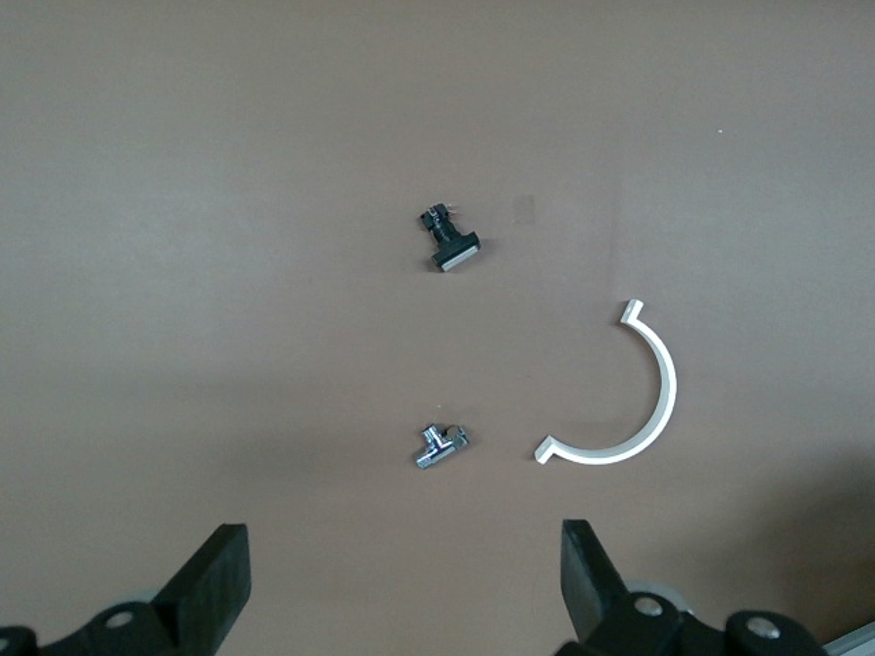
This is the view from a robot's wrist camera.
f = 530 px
Q: The white curved strip at 551,447: still ahead of the fingertips after they advance 20 centimetres in the direction they face?
A: Yes.
Q: Left or right of the claw is the white curved strip at 551,447?
A: Right.
